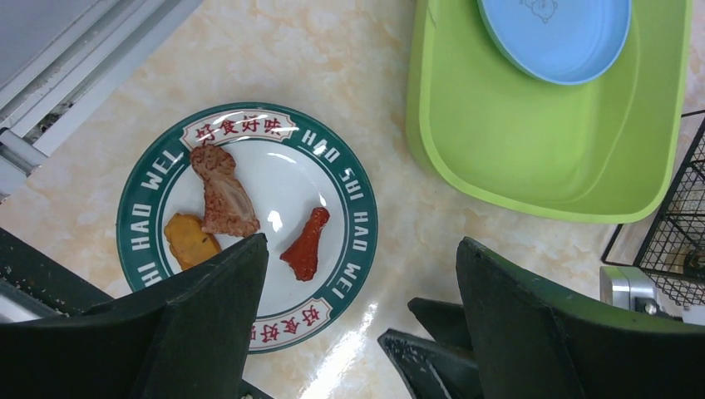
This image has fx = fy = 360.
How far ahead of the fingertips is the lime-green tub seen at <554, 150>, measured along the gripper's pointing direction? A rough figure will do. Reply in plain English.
The approach-axis offset between the TCP and the lime-green tub is 22 cm.
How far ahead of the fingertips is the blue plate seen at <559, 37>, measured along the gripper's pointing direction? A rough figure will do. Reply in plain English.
The approach-axis offset between the TCP and the blue plate seen at <559, 37> is 31 cm.
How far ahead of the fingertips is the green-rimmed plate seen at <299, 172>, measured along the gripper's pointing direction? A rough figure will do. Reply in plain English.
The approach-axis offset between the TCP and the green-rimmed plate seen at <299, 172> is 14 cm.
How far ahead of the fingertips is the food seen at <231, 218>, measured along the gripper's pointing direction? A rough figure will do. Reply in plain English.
The approach-axis offset between the TCP and the food seen at <231, 218> is 9 cm.
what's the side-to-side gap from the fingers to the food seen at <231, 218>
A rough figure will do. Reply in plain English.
Relative to the jaws, the side-to-side position of the food seen at <231, 218> is 10 cm left.
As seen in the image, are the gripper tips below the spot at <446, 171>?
Yes.
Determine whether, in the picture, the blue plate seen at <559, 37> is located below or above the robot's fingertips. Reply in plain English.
In the picture, the blue plate seen at <559, 37> is above the robot's fingertips.
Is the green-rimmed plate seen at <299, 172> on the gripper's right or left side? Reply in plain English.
From the hand's current position, the green-rimmed plate seen at <299, 172> is to the left.
